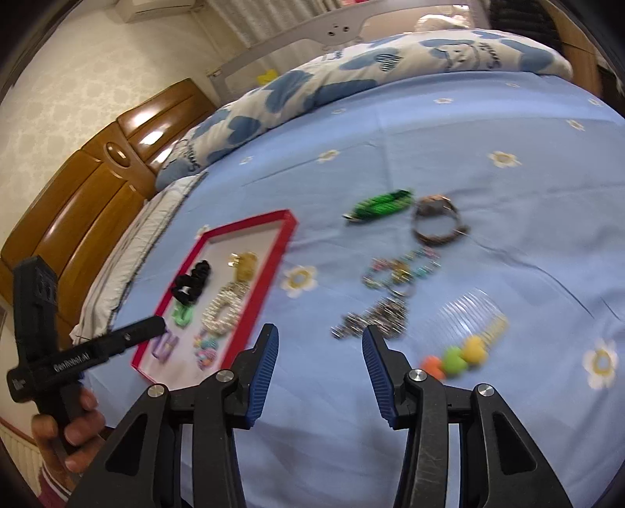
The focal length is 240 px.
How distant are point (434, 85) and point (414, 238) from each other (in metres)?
0.64

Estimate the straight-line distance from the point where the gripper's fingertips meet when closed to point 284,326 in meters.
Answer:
0.12

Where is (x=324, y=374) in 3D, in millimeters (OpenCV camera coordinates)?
(5, 89, 188)

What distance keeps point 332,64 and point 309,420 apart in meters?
0.99

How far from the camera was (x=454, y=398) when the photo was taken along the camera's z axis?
0.218 ft

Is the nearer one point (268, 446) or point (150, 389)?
point (150, 389)

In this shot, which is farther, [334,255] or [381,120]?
[381,120]

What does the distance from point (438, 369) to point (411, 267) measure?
105 millimetres

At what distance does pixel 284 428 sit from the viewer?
16.7 centimetres

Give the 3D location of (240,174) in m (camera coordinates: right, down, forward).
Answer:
(-0.217, -0.265, 0.615)

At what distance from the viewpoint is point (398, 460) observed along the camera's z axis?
0.391 ft

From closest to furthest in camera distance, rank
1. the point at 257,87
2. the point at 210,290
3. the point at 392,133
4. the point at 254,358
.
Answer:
the point at 254,358
the point at 210,290
the point at 392,133
the point at 257,87

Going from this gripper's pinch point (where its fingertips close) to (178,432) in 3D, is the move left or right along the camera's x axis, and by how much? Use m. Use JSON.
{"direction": "left", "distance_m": 0.050}

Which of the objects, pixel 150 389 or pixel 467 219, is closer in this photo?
pixel 150 389

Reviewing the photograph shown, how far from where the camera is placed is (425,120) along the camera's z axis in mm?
387

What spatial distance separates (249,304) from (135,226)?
2.586 ft

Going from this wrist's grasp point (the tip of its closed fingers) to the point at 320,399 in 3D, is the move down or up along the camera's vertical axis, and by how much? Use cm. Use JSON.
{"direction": "down", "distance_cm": 6.8}

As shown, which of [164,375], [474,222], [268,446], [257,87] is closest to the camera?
[268,446]

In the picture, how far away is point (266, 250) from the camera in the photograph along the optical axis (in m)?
0.34

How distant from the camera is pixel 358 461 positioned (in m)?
0.13

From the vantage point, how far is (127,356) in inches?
13.04

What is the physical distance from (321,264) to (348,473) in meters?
0.21

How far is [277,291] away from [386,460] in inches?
8.26

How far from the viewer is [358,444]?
138mm

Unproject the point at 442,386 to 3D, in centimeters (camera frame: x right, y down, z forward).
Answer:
(4.3, 4.0, 6.7)

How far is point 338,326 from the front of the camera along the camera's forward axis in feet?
0.70

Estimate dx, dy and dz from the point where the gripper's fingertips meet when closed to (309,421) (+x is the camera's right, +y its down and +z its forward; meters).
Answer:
(-0.007, 0.084, 0.034)
